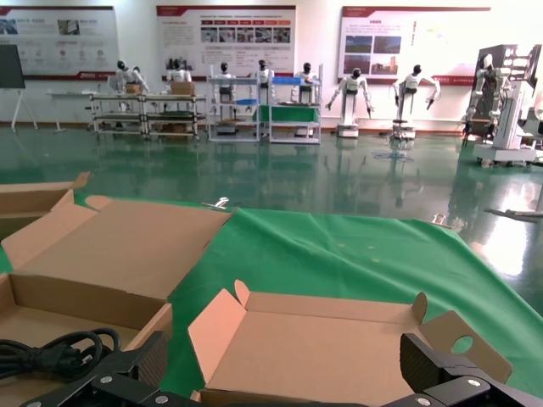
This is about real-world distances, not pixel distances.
Query: How far apart, point to point, are the point at (295,97) and the point at (165,31)?
Result: The real-world distance between the point at (295,97) and the point at (165,31) is approximately 246 centimetres.
Query: Under 200 centimetres from the camera, the point at (295,97)?
Result: No
Query: I'm wondering how far the point at (349,36) is from the point at (347,86).
Result: The straight-line distance between the point at (347,86) and the point at (349,36) is 94 centimetres.
Query: distance camera the point at (275,64)
Result: The photo places the point at (275,64) at a depth of 534 centimetres.
